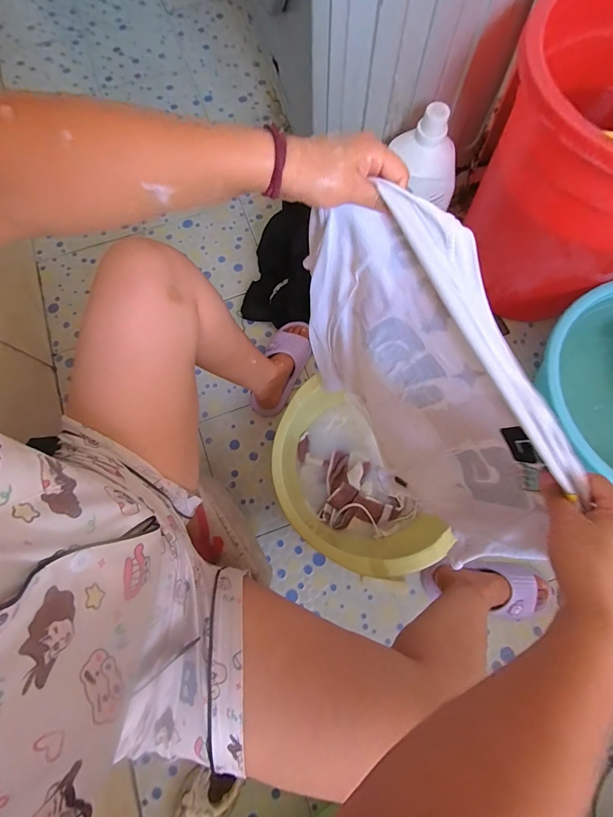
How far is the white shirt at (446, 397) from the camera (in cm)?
42.7
